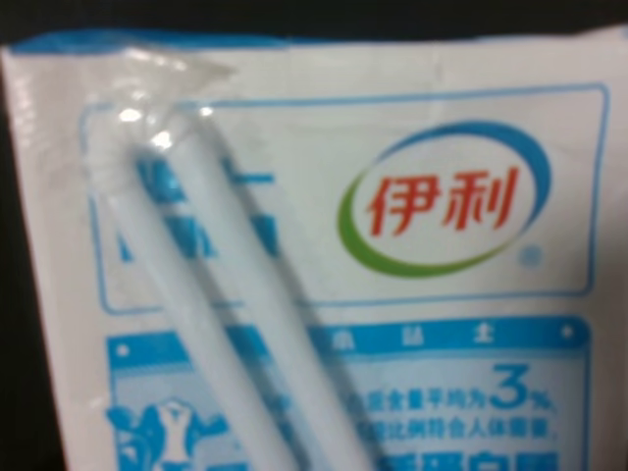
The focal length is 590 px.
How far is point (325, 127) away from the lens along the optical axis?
0.498 ft

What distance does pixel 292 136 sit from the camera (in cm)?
15.2

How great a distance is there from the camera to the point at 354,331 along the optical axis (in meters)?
0.161

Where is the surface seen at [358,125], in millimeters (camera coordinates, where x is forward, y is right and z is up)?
(152, 12, 29)

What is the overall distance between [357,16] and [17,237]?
0.106m

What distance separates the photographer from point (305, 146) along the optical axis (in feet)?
0.500

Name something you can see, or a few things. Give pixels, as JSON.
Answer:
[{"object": "wrapped straw", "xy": [253, 295]}]

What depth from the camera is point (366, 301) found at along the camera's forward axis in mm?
160

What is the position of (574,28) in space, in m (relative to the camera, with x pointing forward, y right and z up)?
(0.157, 0.069, 0.055)

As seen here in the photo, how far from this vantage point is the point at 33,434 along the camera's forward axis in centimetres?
16.5

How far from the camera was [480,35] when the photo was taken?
0.155 m

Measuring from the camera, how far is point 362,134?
15.2 centimetres
